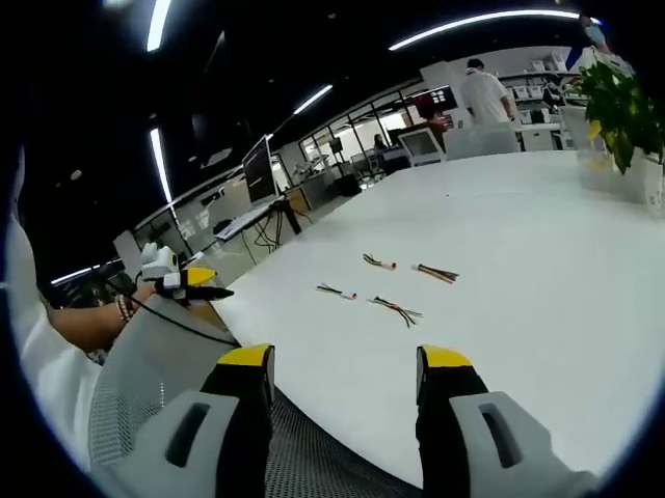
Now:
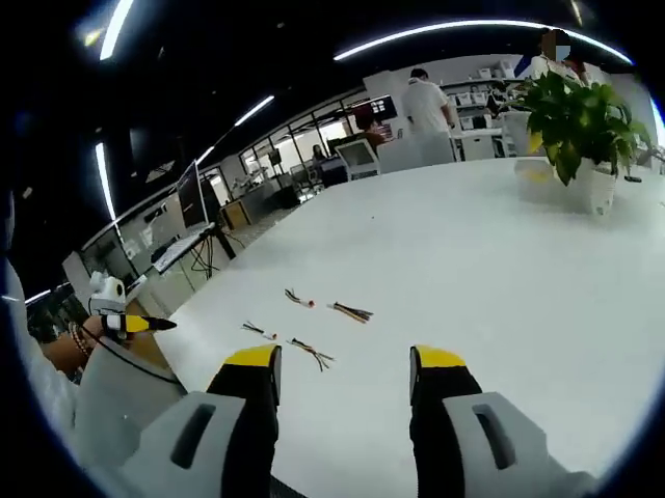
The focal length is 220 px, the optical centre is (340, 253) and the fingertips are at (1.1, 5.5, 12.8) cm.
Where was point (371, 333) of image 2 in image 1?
[458, 293]
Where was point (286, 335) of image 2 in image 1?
[367, 294]
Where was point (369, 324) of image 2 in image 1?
[455, 284]
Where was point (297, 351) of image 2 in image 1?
[380, 309]
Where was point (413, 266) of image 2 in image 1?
[490, 236]
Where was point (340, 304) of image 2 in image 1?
[425, 266]
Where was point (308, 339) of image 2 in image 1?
[392, 298]
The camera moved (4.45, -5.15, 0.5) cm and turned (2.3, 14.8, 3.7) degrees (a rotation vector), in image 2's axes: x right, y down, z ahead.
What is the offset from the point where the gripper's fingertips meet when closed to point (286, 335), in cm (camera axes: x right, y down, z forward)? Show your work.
Same point in image 1: (367, 294)
Lens distortion: too large to triangulate
Depth ≈ 31.7 cm
Right of the camera ≈ -8.5 cm
Down from the camera ≈ 12.8 cm
From the fingertips = (right, down, depth) - fingertips = (-8.5, 12.8, 31.7) - (1.1, 5.5, 12.8) = (-9.6, 7.3, 18.9) cm
Between the fingers? no
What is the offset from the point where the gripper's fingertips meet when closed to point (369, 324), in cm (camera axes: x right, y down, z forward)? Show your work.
Same point in image 1: (455, 284)
Lens distortion: small
With the camera's turn undone = (455, 284) rotated by (-2.3, -14.8, -3.7) degrees = (392, 285)
Shift in y = 285 - 324 = -39 px
Pixels from centre = 285 - 253 = 32 px
Depth = (focal length · move down - pixels from centre · move ahead) / shift = (220 · (-5.15) - 32 · 0.5) / (-39) = (-1133 - 16) / (-39) = -1149 / (-39) = 29.5 cm
Right of the camera ≈ 4.0 cm
Down from the camera ≈ 10.0 cm
From the fingertips = (right, down, depth) - fingertips = (4.0, 10.0, 29.5) - (1.1, 5.5, 12.8) = (2.9, 4.5, 16.7) cm
Between the fingers? no
